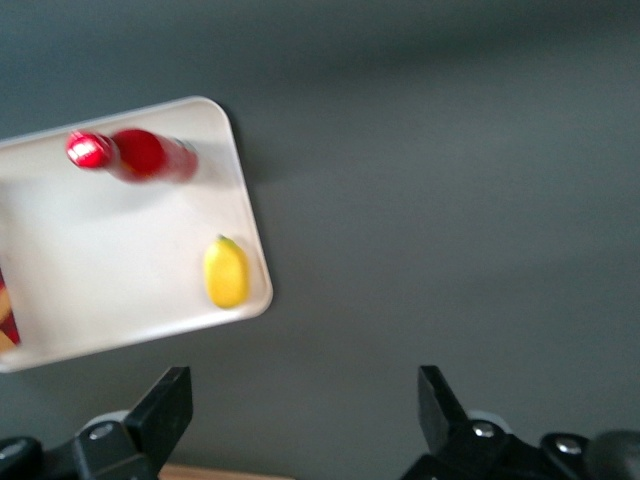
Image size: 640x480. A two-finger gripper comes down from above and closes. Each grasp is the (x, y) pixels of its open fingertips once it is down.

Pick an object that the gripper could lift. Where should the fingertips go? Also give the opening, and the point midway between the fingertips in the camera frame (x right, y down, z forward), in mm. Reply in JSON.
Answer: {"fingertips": [[114, 186], [120, 124]], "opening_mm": 48, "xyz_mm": [-160, -66, 296]}

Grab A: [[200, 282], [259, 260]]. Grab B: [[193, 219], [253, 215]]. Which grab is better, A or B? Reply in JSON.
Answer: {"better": "A", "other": "misses"}

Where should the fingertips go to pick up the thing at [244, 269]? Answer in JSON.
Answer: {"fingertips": [[202, 271], [258, 269]]}

